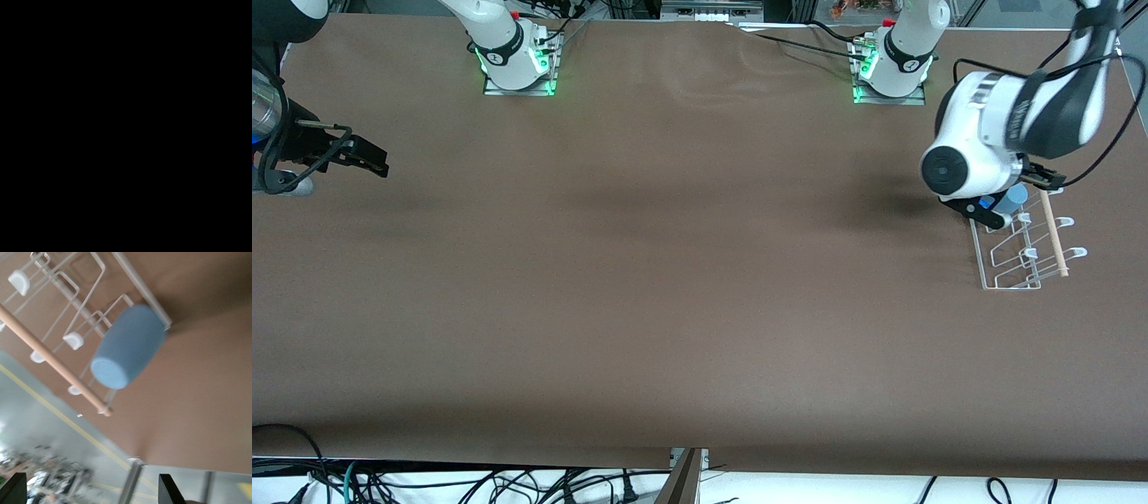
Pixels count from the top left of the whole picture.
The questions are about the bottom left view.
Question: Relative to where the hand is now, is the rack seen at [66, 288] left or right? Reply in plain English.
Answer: left

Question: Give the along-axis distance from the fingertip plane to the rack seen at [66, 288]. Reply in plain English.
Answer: 25.0 cm more.

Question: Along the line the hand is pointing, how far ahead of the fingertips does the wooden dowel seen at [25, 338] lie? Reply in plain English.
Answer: Approx. 11.4 cm.

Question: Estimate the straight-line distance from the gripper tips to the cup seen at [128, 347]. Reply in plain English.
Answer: Looks like 16.9 cm.

